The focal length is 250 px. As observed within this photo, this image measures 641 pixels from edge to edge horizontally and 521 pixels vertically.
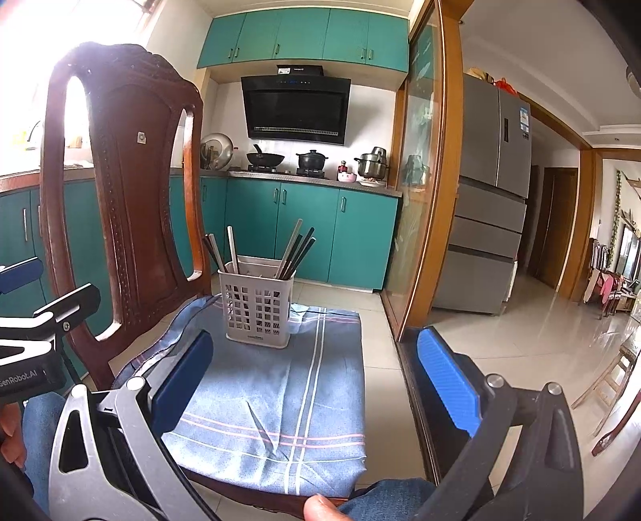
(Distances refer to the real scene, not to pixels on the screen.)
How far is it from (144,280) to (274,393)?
0.305m

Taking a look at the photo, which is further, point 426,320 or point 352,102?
point 352,102

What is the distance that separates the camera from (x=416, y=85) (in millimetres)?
1287

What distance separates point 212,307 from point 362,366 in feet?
1.240

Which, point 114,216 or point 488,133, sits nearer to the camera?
point 114,216

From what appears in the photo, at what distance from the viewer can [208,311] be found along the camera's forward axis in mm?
544

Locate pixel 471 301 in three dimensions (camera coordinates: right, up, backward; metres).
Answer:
(1.184, -0.306, -1.588)

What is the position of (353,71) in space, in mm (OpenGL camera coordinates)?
(305, 1529, -1546)

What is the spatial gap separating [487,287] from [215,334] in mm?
1851

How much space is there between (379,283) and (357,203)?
24.34 inches

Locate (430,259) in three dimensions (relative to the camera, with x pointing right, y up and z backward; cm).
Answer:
(62.3, 0.8, -124.7)

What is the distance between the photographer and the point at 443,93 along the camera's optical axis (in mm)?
853

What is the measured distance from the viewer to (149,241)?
388 millimetres

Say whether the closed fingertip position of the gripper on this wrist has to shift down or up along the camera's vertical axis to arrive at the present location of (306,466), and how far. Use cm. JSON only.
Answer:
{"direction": "down", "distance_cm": 22.0}

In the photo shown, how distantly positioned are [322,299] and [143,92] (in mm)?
1513

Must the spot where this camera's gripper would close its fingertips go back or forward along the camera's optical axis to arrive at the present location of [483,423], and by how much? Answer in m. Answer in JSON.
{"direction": "back", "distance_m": 0.079}

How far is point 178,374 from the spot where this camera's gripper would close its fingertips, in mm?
76

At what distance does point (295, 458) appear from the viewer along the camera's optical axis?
24.1cm

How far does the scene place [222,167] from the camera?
1702 mm

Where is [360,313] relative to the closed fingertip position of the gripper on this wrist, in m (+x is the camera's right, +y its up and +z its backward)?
(0.283, -0.293, -1.391)

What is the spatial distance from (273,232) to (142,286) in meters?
1.402

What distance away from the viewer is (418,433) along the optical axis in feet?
2.248

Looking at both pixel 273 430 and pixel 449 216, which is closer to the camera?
pixel 273 430

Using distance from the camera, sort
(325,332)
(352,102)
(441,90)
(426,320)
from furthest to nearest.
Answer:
(352,102) → (426,320) → (441,90) → (325,332)

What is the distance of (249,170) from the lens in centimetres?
180.8

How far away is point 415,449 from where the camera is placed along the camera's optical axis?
24.40 inches

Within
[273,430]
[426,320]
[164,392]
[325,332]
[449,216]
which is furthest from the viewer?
[426,320]
